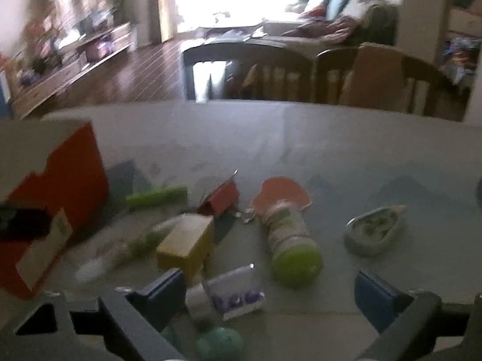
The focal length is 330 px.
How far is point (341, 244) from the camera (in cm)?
37.1
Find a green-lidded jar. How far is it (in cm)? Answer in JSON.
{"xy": [297, 261], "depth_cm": 30.5}
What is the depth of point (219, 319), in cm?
28.8
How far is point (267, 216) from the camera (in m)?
0.35
